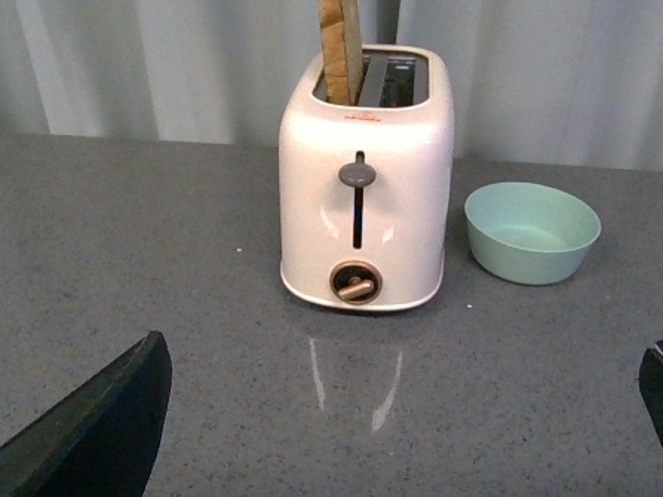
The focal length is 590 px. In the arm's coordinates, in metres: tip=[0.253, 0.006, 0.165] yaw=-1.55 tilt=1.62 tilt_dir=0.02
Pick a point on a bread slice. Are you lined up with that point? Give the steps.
Bread slice: at (341, 17)
Where the gripper would land if lowered straight down: below the image
Gap right in the image ~ -0.013 m
Gap up in the image ~ 0.369 m
Image right, in the arm's axes = (cos(yaw), sin(yaw)) = (cos(-1.55), sin(-1.55)) = (0.021, -1.000)
Image up, in the arm's axes = (-sin(yaw), cos(yaw)) = (1.000, 0.021)
Move = gap right * image right + gap up * image up = -0.013 * (0.021, -1.000) + 0.369 * (1.000, 0.021) = (0.369, 0.021) m
New position = tip + move = (0.253, 0.006) + (0.369, 0.021) = (0.622, 0.027) m
Distance to move = sqrt(0.369**2 + 0.021**2) = 0.370 m
Lined up (within 0.02 m)? 0.370 >= 0.02, so no
